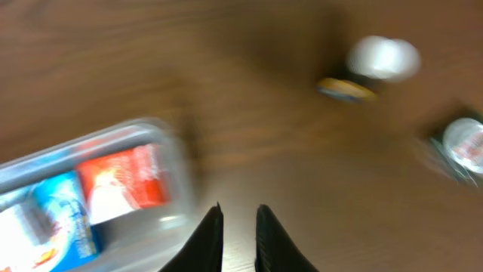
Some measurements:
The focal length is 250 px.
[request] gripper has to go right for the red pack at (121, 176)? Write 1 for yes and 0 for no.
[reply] 0
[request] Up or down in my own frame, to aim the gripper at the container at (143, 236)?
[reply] down
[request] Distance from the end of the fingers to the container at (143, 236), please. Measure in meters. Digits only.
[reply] 0.257
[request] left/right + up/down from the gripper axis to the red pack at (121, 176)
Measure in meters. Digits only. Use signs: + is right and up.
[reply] -0.133, -0.085
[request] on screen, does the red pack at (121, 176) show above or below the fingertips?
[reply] above
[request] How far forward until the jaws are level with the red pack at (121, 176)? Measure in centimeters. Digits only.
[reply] 15.7
